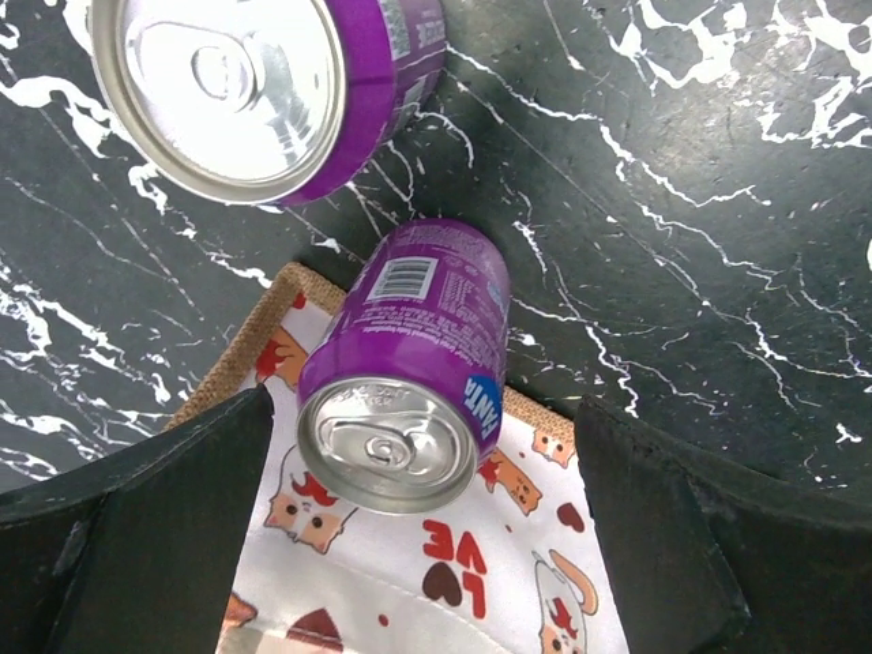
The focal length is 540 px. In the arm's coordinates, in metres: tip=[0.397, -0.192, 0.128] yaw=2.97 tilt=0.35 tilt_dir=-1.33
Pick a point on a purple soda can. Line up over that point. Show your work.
Purple soda can: pixel (403, 378)
Where the gripper would land: (419, 398)
Offset right in the image: about -0.004 m
Offset up in the image: about 0.008 m
Image right, in the arm's axes = (cos(yaw), sin(yaw)) = (cos(2.97), sin(2.97)) = (-0.985, 0.171)
Image up, in the arm's axes = (-sin(yaw), cos(yaw)) = (-0.171, -0.985)
Move = offset right * image right + offset up * image up = -0.004 * (-0.985, 0.171) + 0.008 * (-0.171, -0.985) = (0.003, -0.009) m
Goal = tip + move = (0.397, -0.192) + (0.003, -0.009) = (0.400, -0.201) m
Length of the move = sqrt(0.003^2 + (-0.009)^2) = 0.009 m
Already lined up (within 0.02 m)? 0.009 < 0.02, so yes
